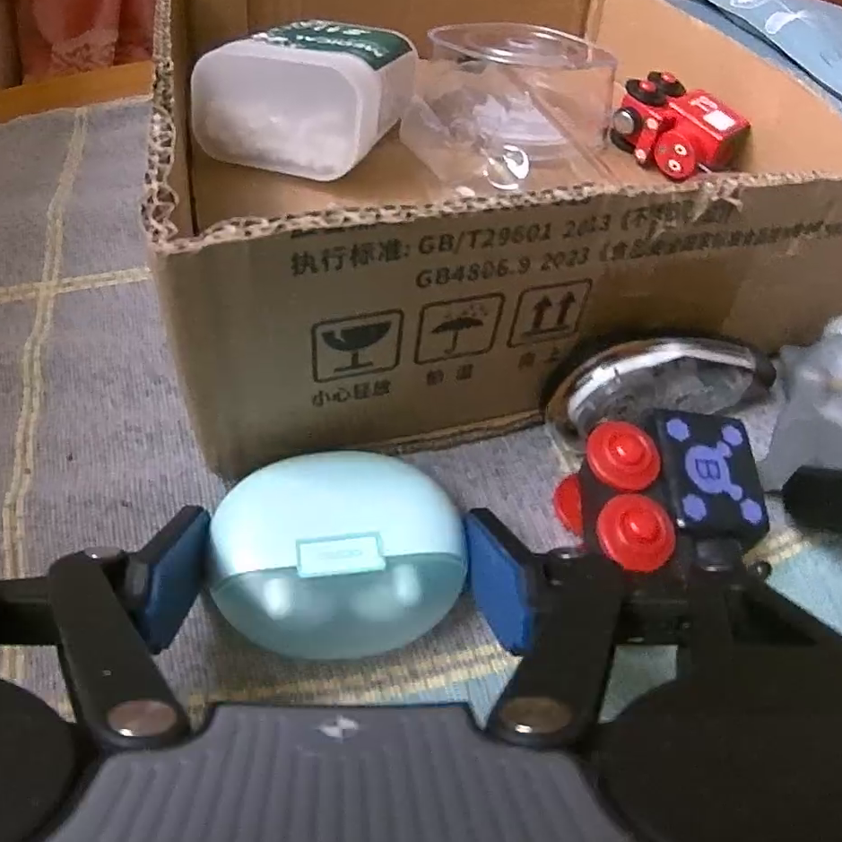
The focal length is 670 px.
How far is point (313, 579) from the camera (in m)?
0.12
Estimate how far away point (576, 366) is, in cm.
16.4
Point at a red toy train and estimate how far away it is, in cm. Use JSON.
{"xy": [682, 124], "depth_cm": 23.9}
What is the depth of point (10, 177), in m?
0.27
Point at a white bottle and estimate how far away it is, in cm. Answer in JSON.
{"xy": [298, 105], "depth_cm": 21.7}
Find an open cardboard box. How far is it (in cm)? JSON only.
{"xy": [526, 308], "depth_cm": 15.0}
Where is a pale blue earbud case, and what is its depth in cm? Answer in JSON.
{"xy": [334, 553], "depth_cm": 12.6}
